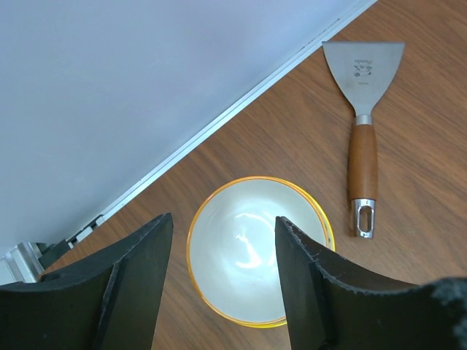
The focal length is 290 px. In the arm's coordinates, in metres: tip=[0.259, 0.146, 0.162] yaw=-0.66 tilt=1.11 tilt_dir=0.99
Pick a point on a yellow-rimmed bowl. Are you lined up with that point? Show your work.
Yellow-rimmed bowl: at (230, 246)
Where the gripper would land if it went straight down: (245, 236)
Error right in the image ≈ -0.012 m
Error up in the image ≈ -0.008 m
Image right, in the arm's axes = (cos(yaw), sin(yaw)) = (cos(-0.66), sin(-0.66)) = (0.790, -0.613)
Image up, in the arm's axes = (-sin(yaw), cos(yaw)) = (0.613, 0.790)
Move = error right * image right + error up * image up = -0.012 * (0.790, -0.613) + (-0.008) * (0.613, 0.790) = (-0.014, 0.001) m
Target = tip + move = (0.259, 0.146) + (-0.014, 0.001) = (0.245, 0.147) m
Length of the move = sqrt((-0.014)^2 + 0.001^2) = 0.014 m
Lined up (within 0.02 m)? 0.014 < 0.02, so yes
